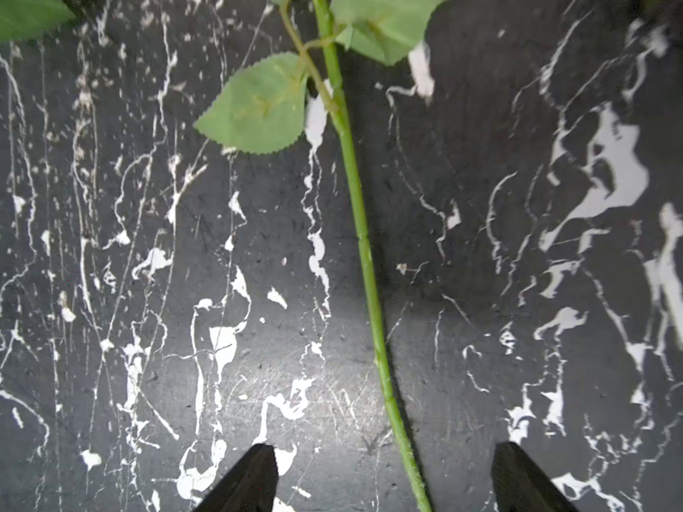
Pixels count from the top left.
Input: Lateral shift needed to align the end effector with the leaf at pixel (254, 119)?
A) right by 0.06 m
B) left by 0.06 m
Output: B
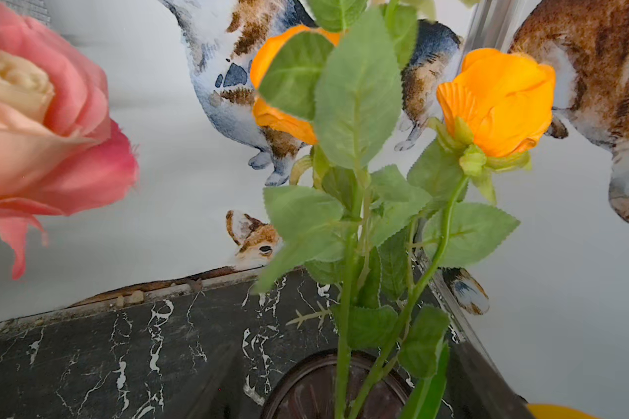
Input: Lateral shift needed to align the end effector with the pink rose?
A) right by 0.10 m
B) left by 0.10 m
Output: B
